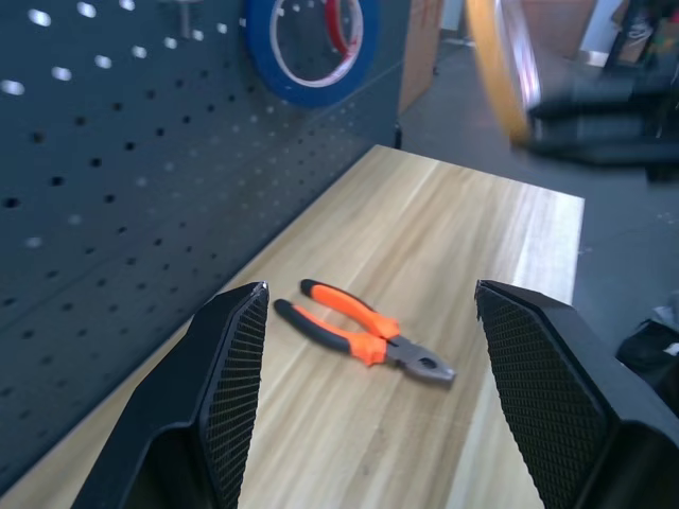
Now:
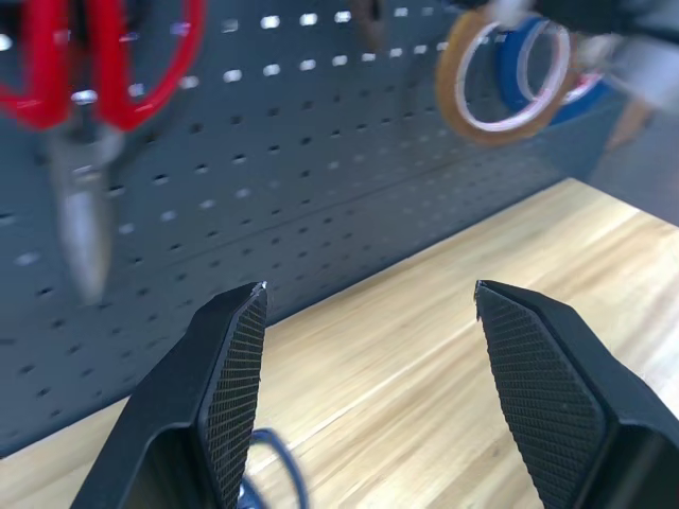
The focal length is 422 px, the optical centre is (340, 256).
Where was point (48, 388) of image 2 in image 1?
out of view
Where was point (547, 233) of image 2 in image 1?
[366, 208]
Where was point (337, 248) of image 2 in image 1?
[131, 307]
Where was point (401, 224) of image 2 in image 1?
[205, 250]
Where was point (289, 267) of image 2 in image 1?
[69, 355]
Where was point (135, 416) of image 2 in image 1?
on the gripper
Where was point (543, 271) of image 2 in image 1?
[372, 249]
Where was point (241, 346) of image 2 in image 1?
on the gripper
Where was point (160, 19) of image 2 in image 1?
out of view
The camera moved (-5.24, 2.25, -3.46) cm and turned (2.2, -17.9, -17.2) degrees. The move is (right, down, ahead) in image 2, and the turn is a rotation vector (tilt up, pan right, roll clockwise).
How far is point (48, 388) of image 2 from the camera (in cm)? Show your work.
Match in image 1: out of view, so can't triangulate
Depth ≈ 25.3 cm
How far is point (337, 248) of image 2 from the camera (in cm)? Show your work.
Match in image 1: (131, 307)
Lens distortion: small
Without the rotation = (131, 307) rotated by (-2.2, 17.9, 17.2) degrees = (268, 278)
Disparity in x = 268 - 337 = -69 px
Pixels from centre = 268 - 340 = -72 px
Depth = (focal length · move right - pixels from centre · move ahead) / disparity = (422 · (-5.24) - (-72) · (-3.46)) / (-69) = (-2211.28 - 249.12) / (-69) = -2460.4 / (-69) = 35.7 cm
